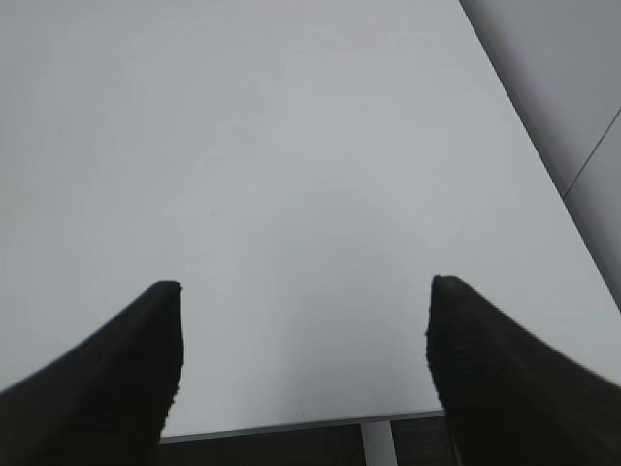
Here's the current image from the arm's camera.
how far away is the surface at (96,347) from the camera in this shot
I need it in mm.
Around 86 mm.
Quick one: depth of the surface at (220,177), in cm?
Looks like 44.3 cm.
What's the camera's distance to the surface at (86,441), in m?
Around 0.071 m.
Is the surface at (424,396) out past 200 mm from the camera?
Yep
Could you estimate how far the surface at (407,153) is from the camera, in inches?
It's about 18.0 in away.
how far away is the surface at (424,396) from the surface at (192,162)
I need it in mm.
roughly 287 mm
